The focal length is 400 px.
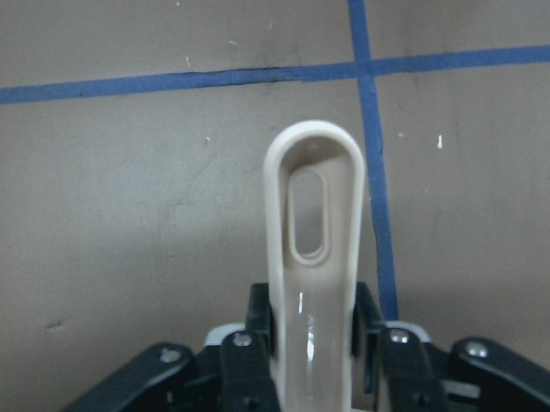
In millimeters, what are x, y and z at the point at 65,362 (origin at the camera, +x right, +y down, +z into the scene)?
(-125, 92, 232)

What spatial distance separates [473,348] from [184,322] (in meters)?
0.17

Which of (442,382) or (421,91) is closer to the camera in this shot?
(442,382)

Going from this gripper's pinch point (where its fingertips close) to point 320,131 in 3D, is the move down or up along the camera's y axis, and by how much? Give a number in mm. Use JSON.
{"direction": "up", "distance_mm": 62}

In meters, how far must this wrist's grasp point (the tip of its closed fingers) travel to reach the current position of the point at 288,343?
0.02

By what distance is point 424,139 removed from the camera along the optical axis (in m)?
0.23

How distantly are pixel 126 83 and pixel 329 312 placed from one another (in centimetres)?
18.1

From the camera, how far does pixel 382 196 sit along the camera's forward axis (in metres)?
0.23

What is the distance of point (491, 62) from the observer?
0.24 metres

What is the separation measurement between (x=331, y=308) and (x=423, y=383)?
7.2 cm

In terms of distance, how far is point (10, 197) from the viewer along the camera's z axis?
0.24m

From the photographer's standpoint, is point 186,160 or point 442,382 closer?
point 442,382

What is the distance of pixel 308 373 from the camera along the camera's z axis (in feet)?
0.54

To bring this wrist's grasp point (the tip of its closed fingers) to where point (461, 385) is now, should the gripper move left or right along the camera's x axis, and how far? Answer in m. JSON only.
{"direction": "right", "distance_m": 0.032}

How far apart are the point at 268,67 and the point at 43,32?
139 mm

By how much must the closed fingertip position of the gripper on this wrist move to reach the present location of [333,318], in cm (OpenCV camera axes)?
(0.8, 0.4, -0.6)

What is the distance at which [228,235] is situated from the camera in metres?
0.23

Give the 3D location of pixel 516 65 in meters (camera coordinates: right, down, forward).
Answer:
(0.139, -0.082, 0.236)

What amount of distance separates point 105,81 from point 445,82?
20.2 cm

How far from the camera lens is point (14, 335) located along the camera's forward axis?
0.766 ft

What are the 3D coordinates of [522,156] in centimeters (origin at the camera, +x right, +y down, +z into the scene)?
(14.0, -2.8, 23.4)

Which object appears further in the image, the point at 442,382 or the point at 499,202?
the point at 499,202

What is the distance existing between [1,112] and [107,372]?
16.7 cm

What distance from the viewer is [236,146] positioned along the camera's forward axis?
0.24 metres

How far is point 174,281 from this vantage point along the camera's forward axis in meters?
0.23
